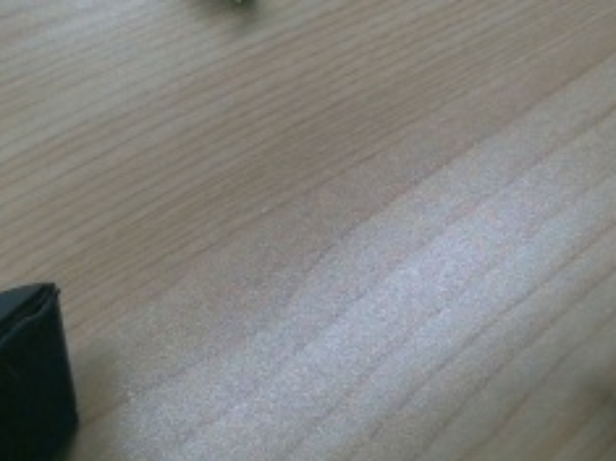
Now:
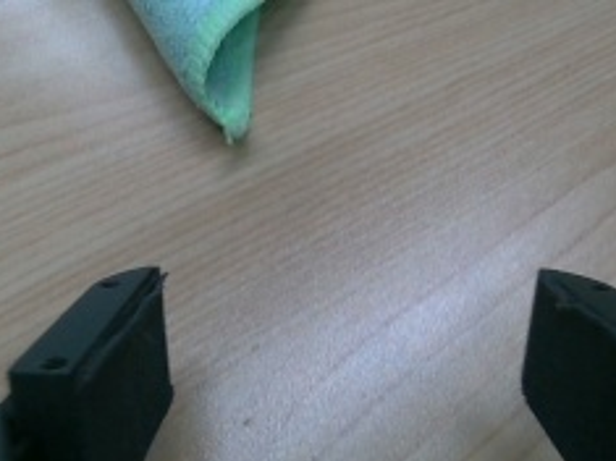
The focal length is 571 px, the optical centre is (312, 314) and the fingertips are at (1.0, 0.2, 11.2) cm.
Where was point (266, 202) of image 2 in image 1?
[277, 67]
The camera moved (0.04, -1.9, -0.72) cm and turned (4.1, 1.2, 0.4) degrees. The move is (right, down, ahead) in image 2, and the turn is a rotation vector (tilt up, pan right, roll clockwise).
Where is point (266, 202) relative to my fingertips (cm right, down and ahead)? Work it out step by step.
Same point in image 1: (277, 67)
Lens distortion: small
Corrected for the turn = (277, 67) rotated by (-4.1, -1.2, -0.4) degrees = (265, 114)
Shift in y = 114 − 202 = -88 px
Pixels from centre = 114 − 314 = -200 px
Depth = (focal length × move down − pixels from centre × move ahead) ÷ shift = (571 × (-1.9) − (-200) × (-0.72)) ÷ (-88) = (-1084.9 − 144) ÷ (-88) = -1228.9 ÷ (-88) = 14.0 cm
Right of the camera = (x − centre x) × depth ÷ focal length = (266 − 312) × 14.0 ÷ 571 = -1.1 cm
Down from the camera = (y − centre y) × depth ÷ focal length = (202 − 314) × 14.0 ÷ 571 = -2.7 cm
Offset = (right, down, depth) − fingertips = (-1.1, -2.7, 14.0) − (1.0, 0.2, 11.2) = (-2.1, -2.9, 2.8) cm
If I closed now, would that point be between the fingertips? no
